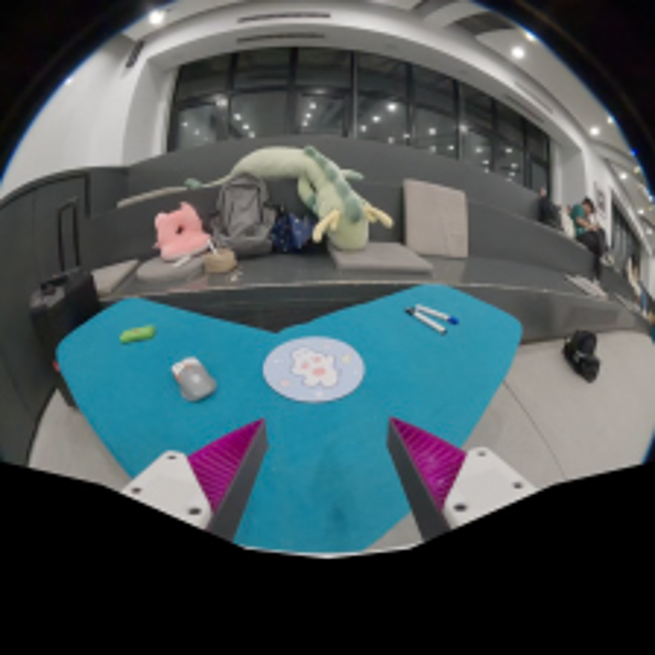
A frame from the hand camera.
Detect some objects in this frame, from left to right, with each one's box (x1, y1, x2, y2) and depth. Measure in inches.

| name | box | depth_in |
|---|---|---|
| green object | [120, 325, 155, 345] | 21.4 |
| beige cushion | [137, 257, 205, 281] | 38.3 |
| pink plush pillow | [155, 202, 211, 260] | 45.4 |
| gray computer mouse | [173, 357, 216, 401] | 16.2 |
| green dragon plush toy | [184, 146, 392, 251] | 42.4 |
| gray backpack | [213, 173, 275, 257] | 45.0 |
| round blue mouse pad | [263, 336, 366, 404] | 19.6 |
| dark blue bag | [269, 208, 316, 254] | 48.1 |
| beige cushion | [328, 243, 433, 272] | 46.6 |
| beige cushion | [404, 178, 468, 257] | 53.9 |

